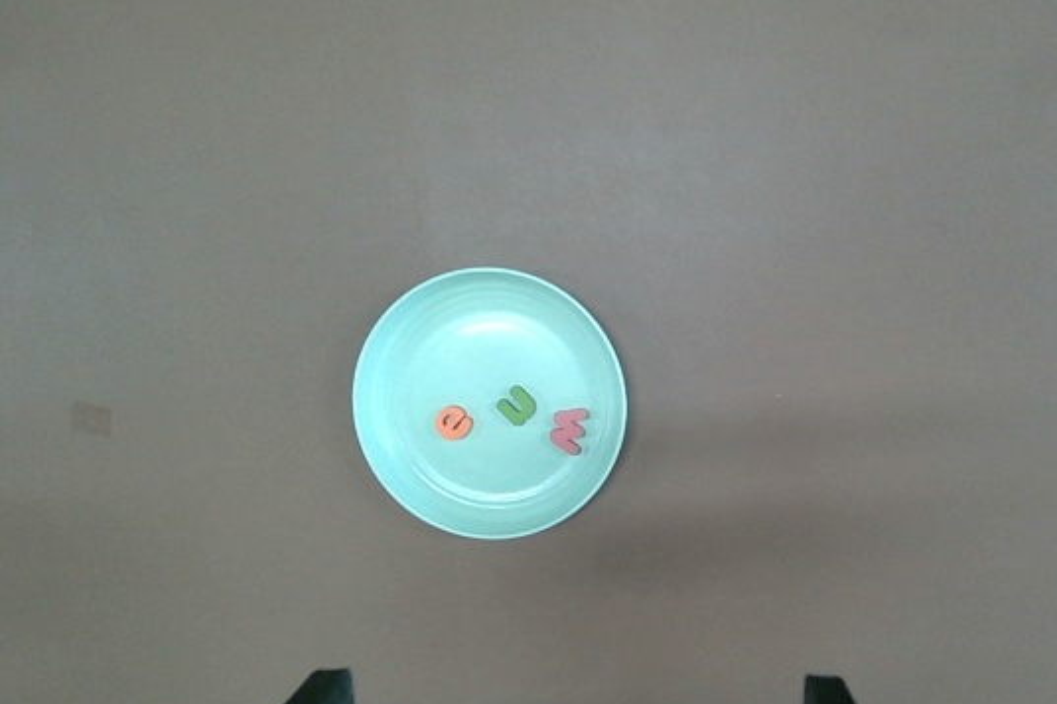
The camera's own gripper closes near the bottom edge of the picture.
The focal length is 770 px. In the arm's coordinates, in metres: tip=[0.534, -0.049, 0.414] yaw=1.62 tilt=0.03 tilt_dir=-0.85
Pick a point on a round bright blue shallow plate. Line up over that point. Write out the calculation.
Round bright blue shallow plate: pixel (488, 401)
Going straight down, the gripper lands at: (630, 417)
Error right in the image ≈ -0.106 m
Error up in the image ≈ 0.014 m
Image right, in the arm's axes = (cos(yaw), sin(yaw)) = (cos(1.62), sin(1.62)) = (-0.049, 0.999)
Image up, in the arm's axes = (-sin(yaw), cos(yaw)) = (-0.999, -0.049)
Move = error right * image right + error up * image up = -0.106 * (-0.049, 0.999) + 0.014 * (-0.999, -0.049) = (-0.009, -0.107) m
Target = tip + move = (0.534, -0.049) + (-0.009, -0.107) = (0.525, -0.156) m
Length of the move = sqrt((-0.009)^2 + (-0.107)^2) = 0.107 m
Lined up before the move (within 0.02 m)? 0.107 >= 0.02, so no
